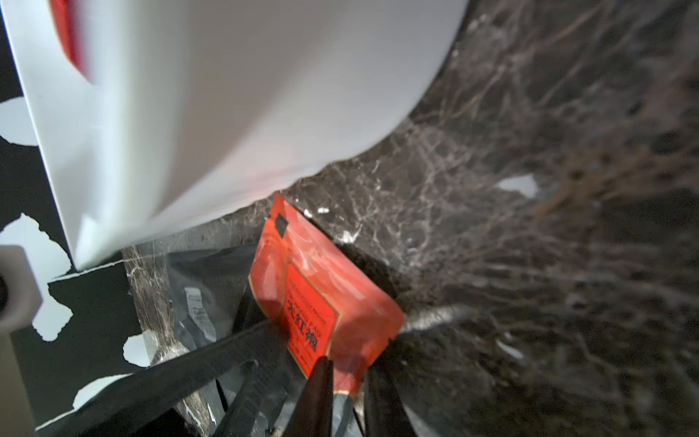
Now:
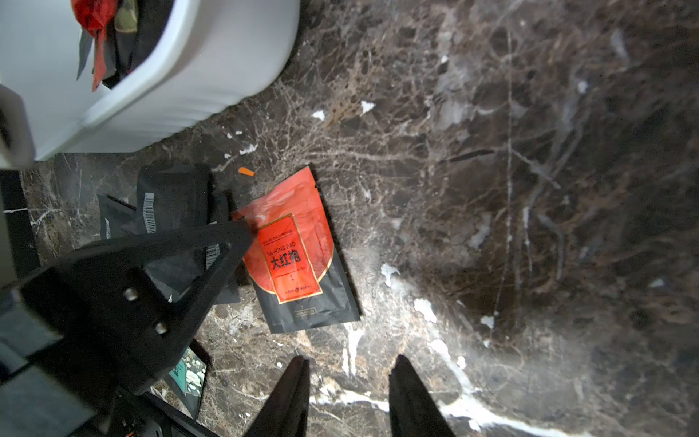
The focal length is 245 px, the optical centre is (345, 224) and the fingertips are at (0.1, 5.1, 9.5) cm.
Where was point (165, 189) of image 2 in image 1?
[213, 282]
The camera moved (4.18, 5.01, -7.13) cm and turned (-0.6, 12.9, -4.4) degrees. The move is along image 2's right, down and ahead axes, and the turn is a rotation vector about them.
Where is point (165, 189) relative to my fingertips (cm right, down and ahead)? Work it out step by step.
Same point in image 1: (213, 282)
Lens distortion: small
Corrected for the turn = (213, 282) rotated by (0.6, -12.9, 4.4) degrees = (126, 275)
Disparity in y = 275 - 189 = 86 px
Pixels from centre = 275 - 224 = 51 px
Depth = (focal length · move down - pixels from centre · move ahead) / disparity = (245 · 5.01 - 51 · (-7.13)) / 86 = (1227.45 - (-363.63)) / 86 = 1591.08 / 86 = 18.5 cm
Right of the camera = (x - centre x) · depth / focal length = (165 - 345) · 18.5 / 245 = -13.6 cm
Down from the camera = (y - centre y) · depth / focal length = (189 - 224) · 18.5 / 245 = -2.6 cm
Offset = (right, down, depth) - fingertips = (-13.6, -2.6, 18.5) - (0.1, 5.1, 9.5) = (-13.7, -7.7, 9.0) cm
If I closed now, would that point be between the fingertips? no
